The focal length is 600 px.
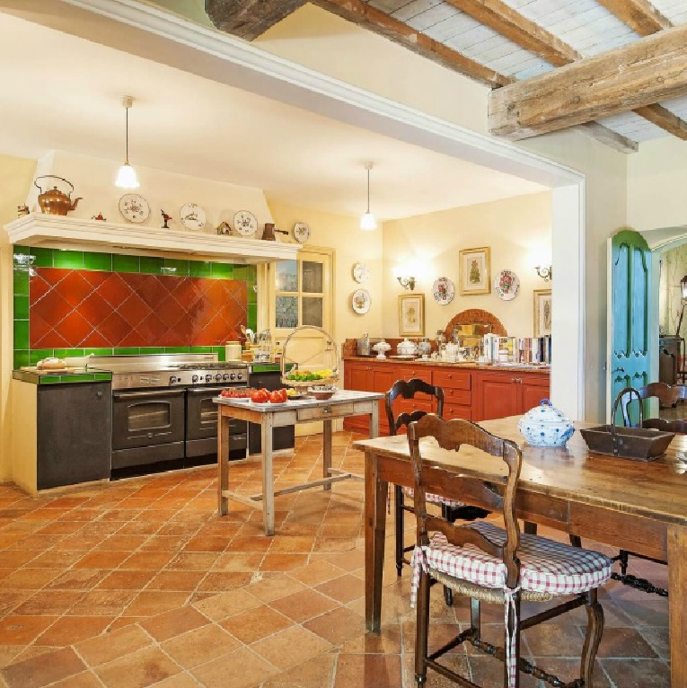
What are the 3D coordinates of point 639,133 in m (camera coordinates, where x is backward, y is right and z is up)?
(-4.95, 2.43, 1.73)

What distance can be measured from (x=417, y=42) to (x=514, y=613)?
9.18 ft

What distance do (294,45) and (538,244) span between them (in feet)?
15.6

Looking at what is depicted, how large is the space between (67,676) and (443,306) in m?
6.24

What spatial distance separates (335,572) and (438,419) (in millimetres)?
1704

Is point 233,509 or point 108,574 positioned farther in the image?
point 233,509

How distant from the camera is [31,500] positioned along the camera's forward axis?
4.89 m

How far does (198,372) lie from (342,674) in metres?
3.91

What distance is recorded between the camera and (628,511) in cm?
184

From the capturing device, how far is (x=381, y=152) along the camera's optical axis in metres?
5.39

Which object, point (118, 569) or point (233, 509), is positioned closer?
point (118, 569)

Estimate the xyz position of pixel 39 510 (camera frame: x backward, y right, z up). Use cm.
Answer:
(-463, -233, -127)

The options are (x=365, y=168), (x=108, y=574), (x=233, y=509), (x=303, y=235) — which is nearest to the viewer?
(x=108, y=574)

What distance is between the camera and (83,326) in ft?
19.4

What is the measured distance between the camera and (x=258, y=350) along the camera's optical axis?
22.4 feet

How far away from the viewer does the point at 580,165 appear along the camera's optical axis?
473 centimetres

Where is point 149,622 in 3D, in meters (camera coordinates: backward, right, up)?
(-2.86, -0.92, -1.32)

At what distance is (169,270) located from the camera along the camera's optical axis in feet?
21.4

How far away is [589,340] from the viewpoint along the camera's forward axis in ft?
15.8

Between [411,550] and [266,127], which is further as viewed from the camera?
[266,127]

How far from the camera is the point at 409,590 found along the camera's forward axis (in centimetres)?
316

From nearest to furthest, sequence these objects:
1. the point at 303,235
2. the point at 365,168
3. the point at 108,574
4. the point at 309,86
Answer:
the point at 309,86 < the point at 108,574 < the point at 365,168 < the point at 303,235

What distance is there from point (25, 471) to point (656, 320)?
229 inches
